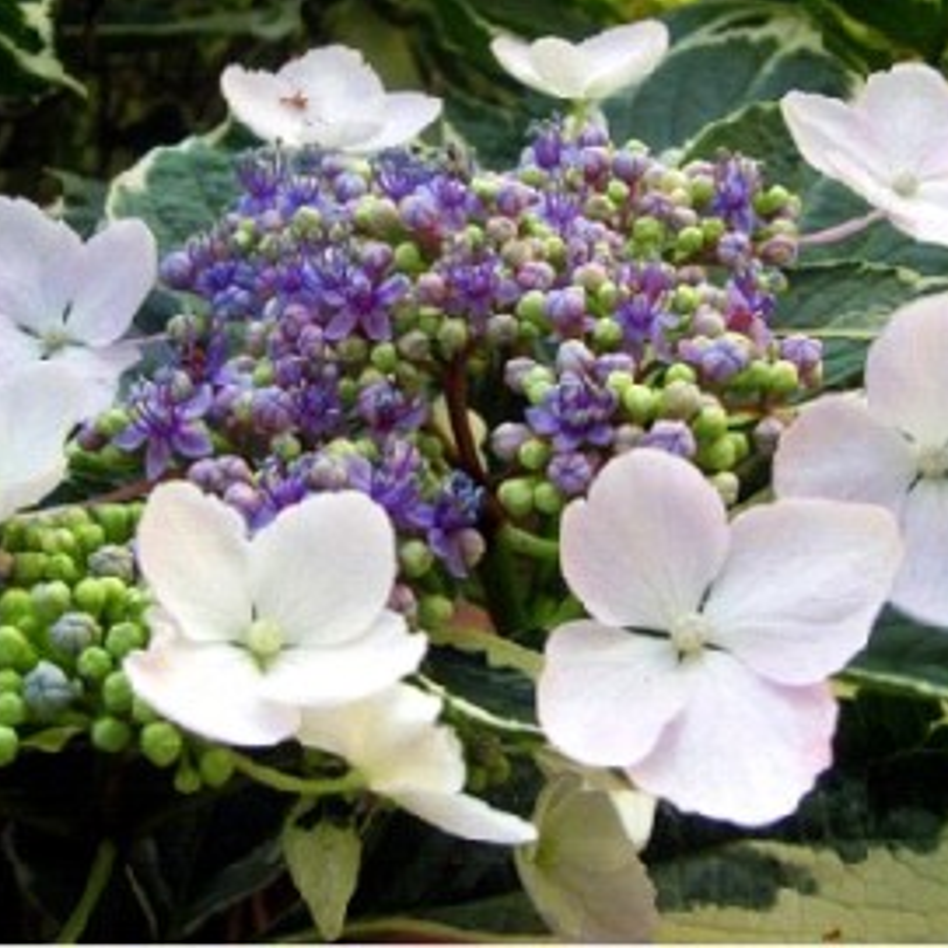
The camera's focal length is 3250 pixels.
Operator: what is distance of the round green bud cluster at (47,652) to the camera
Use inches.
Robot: 14.2 inches.
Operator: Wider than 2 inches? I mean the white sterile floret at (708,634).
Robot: No.
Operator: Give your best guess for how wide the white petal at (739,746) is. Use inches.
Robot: 0.9 inches.
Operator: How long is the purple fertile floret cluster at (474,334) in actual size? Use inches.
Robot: 3.1 inches.
